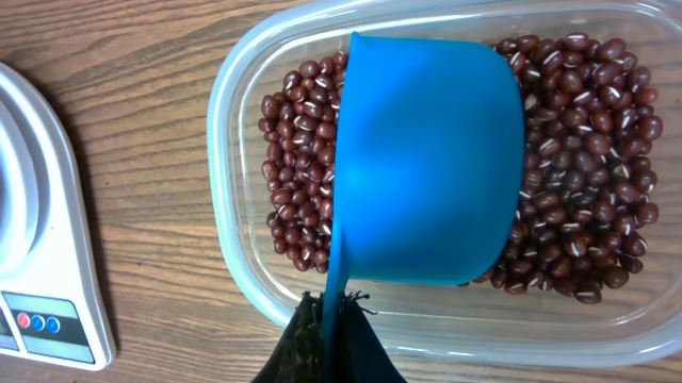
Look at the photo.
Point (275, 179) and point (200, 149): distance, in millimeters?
83 mm

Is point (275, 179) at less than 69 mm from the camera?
No

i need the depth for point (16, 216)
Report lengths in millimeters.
203 mm

